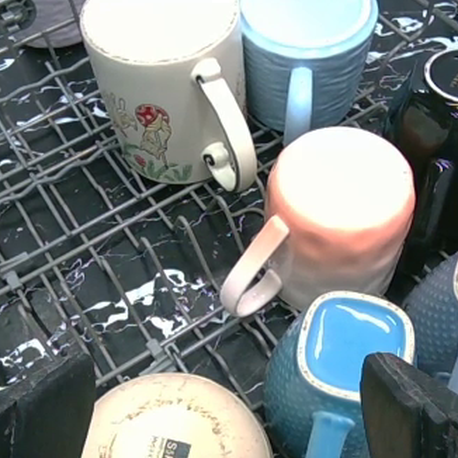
1. Which side, left or right, should the arm veer to deliberately nudge the light blue mug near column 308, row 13? Return JSON.
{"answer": "right"}
2. Placing a thin print of this photo face up on a lightbox and looking down, which side would the light blue mug appear on: left or right? Return JSON.
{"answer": "right"}
